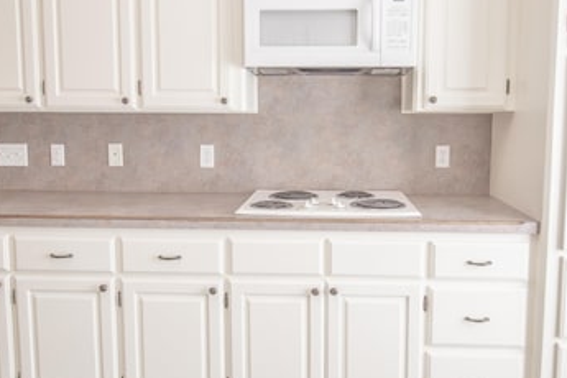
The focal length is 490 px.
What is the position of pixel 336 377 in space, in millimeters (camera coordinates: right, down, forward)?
(225, 784, 2149)

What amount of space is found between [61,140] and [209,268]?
1227 millimetres

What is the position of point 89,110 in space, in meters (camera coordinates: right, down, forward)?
(-0.94, -0.38, 2.42)

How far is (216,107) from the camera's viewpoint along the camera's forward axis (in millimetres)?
2324

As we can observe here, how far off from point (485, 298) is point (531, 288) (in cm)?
19

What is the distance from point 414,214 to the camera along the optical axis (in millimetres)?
2057

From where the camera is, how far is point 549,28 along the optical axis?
184cm

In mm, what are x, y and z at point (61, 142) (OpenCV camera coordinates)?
(-1193, -262, 2715)

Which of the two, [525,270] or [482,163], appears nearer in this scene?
[525,270]

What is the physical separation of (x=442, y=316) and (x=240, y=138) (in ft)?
4.32

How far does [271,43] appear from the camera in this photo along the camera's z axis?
215 centimetres

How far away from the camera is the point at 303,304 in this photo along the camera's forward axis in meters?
2.11

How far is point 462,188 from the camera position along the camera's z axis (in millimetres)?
2575

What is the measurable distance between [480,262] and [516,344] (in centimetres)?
38

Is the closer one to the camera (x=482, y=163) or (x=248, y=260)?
(x=248, y=260)

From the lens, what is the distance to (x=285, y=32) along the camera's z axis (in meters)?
2.14

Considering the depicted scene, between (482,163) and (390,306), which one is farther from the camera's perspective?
(482,163)

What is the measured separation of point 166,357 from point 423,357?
1083 millimetres

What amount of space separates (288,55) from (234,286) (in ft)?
3.34

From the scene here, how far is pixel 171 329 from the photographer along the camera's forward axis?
2.18m

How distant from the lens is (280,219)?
6.74ft
